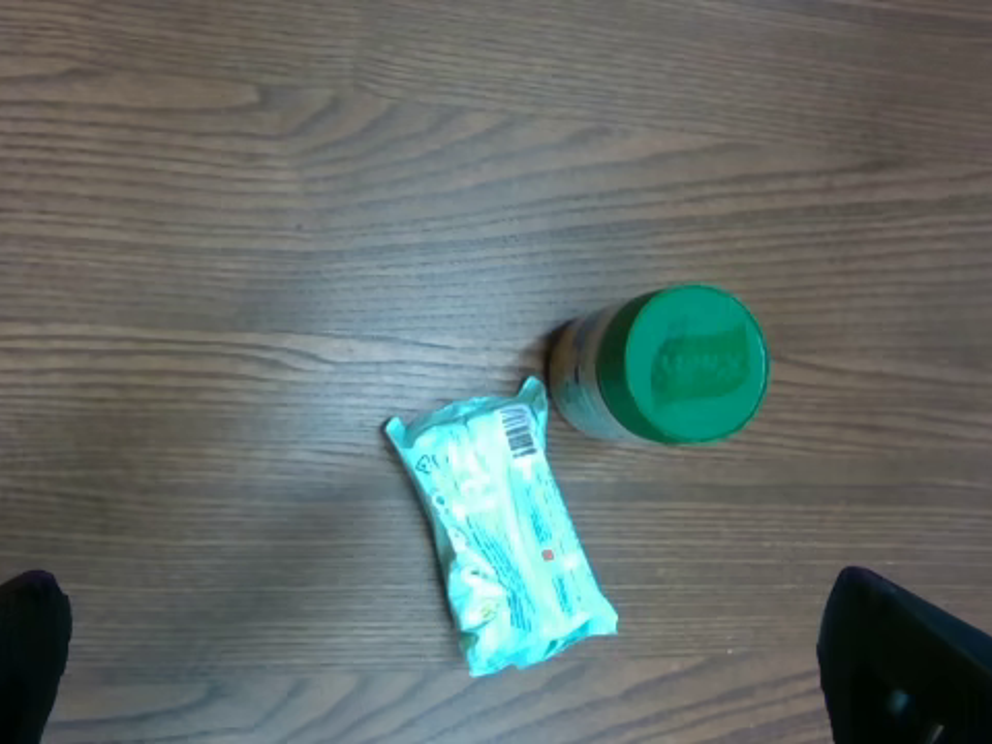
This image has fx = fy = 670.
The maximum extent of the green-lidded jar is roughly 96 millimetres.
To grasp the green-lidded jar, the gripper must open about 59 millimetres.
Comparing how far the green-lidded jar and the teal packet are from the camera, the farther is the teal packet.
